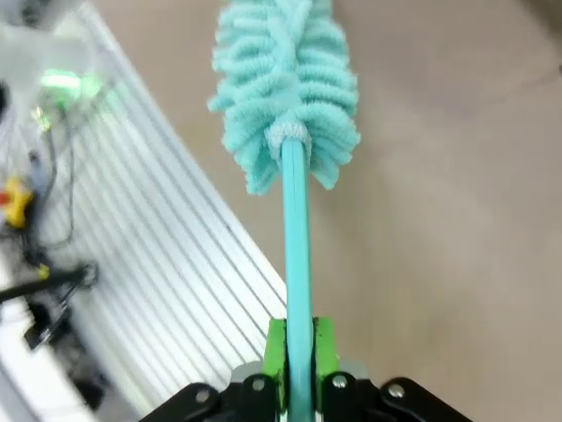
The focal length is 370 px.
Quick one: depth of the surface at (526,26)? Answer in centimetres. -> Maybe 30.7 centimetres.
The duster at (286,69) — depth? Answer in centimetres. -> 14.5 centimetres.
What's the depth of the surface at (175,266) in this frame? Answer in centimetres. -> Roughly 59.6 centimetres from the viewpoint.
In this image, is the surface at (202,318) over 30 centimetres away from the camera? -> yes
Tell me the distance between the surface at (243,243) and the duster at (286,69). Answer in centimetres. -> Close to 43.6 centimetres.
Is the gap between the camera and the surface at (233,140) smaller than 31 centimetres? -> yes
